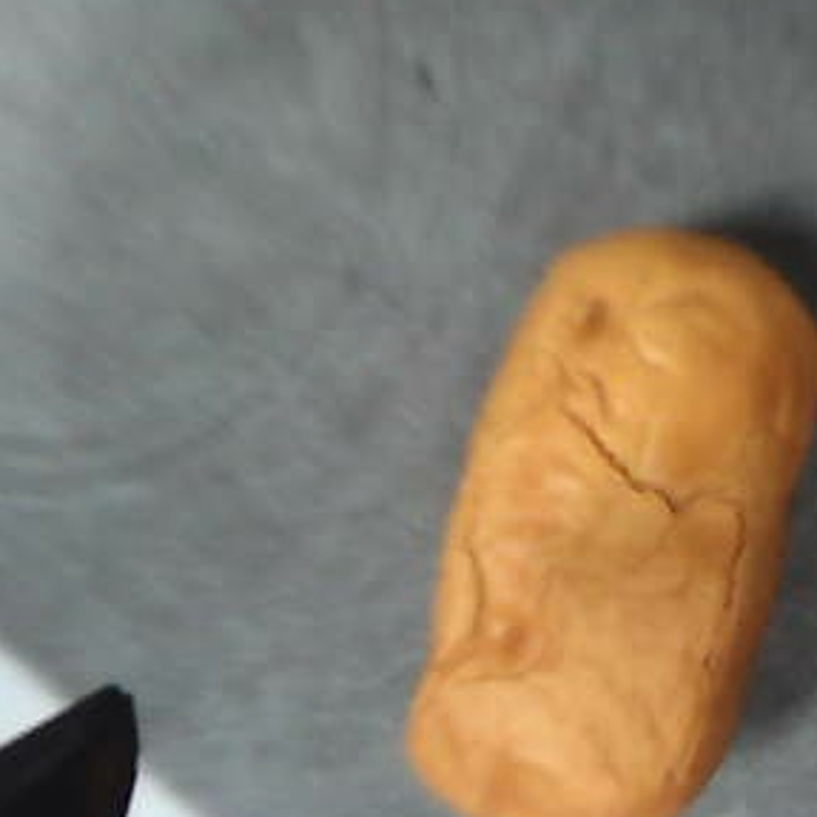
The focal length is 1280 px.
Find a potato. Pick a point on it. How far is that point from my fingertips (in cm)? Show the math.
Where the fingertips would meet: pixel (574, 725), depth ≈ 12.3 cm
Potato: pixel (619, 533), depth ≈ 17.2 cm
Ahead = object depth - fingertip depth = 17.2 - 12.3 = 4.9 cm
Right of the fingertips ≈ 0.6 cm
Down from the fingertips ≈ -1.4 cm
Straight-line distance = sqrt(ahead^2 + right^2 + down^2) = sqrt(4.9^2 + 0.6^2 + (-1.4)^2) = 5.1 cm
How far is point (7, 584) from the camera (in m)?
0.263
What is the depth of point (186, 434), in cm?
25.0
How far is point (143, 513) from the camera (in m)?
0.253
